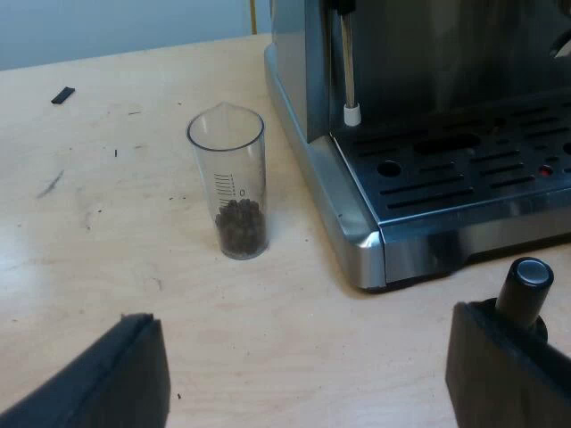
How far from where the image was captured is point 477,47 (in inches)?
16.86

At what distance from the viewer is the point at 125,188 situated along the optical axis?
1.629 ft

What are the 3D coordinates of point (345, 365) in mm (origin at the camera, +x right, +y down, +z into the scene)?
(35, 92, 361)

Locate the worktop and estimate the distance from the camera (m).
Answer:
(98,241), 0.451 m

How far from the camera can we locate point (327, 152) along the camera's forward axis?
43.6 centimetres

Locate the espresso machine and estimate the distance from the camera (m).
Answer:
(418,61), 0.422 m

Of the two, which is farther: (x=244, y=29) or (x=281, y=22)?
(x=244, y=29)

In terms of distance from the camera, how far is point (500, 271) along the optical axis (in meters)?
0.412

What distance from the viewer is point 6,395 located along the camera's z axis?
0.356 meters

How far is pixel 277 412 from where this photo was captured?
340 millimetres

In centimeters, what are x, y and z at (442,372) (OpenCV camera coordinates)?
(9.8, 9.5, 35.5)

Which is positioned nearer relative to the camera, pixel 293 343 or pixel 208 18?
pixel 293 343

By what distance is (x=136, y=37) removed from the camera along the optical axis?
41.72 inches

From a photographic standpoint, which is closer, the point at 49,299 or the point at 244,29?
the point at 49,299

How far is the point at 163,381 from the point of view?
11.6 cm

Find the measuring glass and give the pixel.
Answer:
[228,183]

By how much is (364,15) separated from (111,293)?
0.900 feet

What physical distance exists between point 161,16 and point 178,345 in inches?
33.39

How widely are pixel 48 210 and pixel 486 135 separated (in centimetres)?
37.8

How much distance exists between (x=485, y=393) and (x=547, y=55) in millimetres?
429
